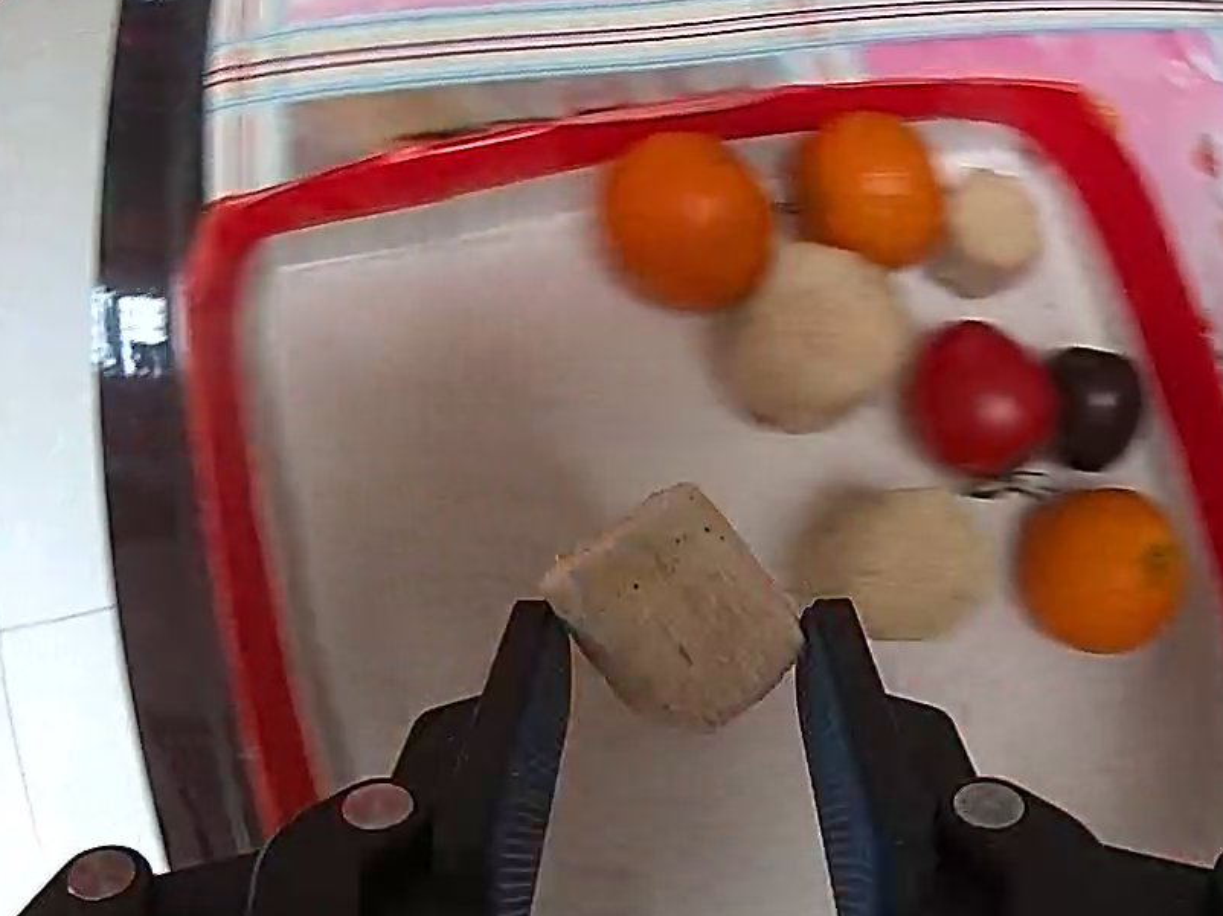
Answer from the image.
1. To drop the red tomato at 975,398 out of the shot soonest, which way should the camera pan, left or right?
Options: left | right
left
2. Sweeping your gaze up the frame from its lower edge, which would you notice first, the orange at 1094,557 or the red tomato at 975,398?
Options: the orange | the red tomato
the orange
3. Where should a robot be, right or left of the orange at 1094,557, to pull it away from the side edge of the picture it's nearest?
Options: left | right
left
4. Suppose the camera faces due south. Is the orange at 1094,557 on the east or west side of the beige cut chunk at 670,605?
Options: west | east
west
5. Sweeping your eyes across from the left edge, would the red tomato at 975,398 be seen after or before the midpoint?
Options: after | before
after
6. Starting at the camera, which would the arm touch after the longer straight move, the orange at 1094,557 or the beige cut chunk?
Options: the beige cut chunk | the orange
the orange
